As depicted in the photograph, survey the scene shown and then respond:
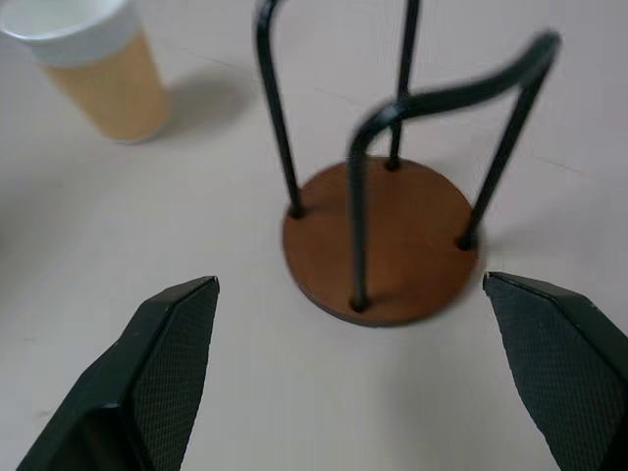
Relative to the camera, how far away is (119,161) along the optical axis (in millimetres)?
271

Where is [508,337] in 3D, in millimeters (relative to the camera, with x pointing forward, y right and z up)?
(91, 47, -24)

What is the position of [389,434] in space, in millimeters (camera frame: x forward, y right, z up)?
(154, 32, -79)

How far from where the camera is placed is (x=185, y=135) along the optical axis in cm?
27.8

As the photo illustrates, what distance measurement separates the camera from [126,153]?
275 mm

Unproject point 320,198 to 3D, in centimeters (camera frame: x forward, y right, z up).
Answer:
(23.1, 0.7, 2.2)

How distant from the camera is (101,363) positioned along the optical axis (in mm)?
64

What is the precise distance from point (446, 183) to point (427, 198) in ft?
0.053

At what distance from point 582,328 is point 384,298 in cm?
12.8

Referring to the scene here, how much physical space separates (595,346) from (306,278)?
0.149 meters

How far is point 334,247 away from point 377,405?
0.273 feet

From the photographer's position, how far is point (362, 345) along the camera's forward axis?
18.6 cm

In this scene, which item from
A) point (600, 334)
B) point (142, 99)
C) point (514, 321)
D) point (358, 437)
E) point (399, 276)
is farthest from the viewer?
point (142, 99)

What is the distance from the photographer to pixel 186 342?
3.05 inches

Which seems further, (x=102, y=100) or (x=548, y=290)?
(x=102, y=100)

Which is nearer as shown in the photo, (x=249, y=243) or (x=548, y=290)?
(x=548, y=290)

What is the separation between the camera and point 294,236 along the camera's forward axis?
219 mm

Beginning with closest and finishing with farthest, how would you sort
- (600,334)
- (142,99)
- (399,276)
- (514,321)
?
(600,334)
(514,321)
(399,276)
(142,99)

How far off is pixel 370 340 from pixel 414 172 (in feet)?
0.349

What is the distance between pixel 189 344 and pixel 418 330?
135 mm

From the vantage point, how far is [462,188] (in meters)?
0.229

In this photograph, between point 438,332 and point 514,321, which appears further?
point 438,332

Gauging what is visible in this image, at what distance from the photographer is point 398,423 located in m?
0.155
